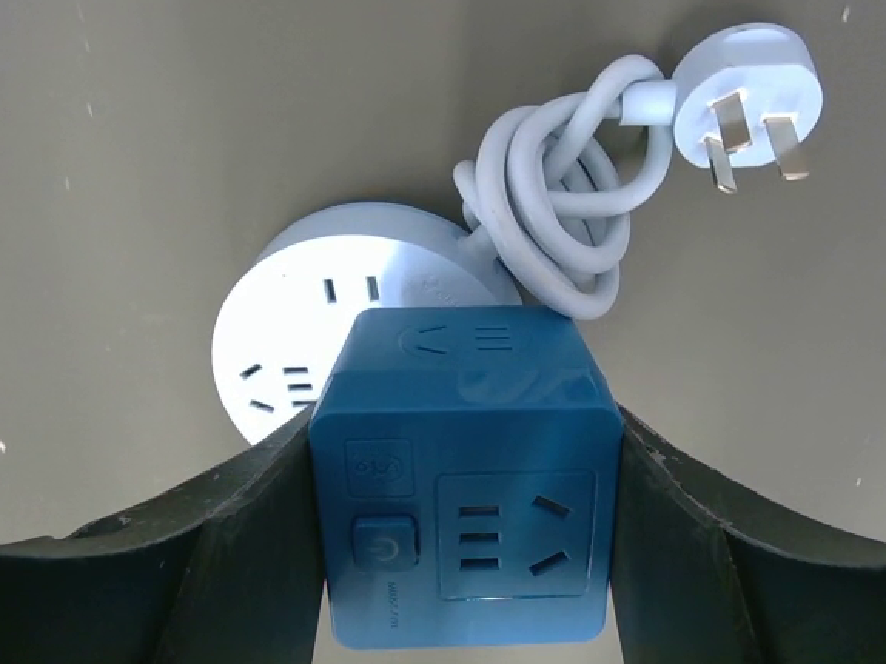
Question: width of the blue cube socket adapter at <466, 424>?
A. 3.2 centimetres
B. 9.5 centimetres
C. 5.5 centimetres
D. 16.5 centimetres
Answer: C.

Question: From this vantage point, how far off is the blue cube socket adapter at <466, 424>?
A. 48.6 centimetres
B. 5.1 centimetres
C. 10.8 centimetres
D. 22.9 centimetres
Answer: C.

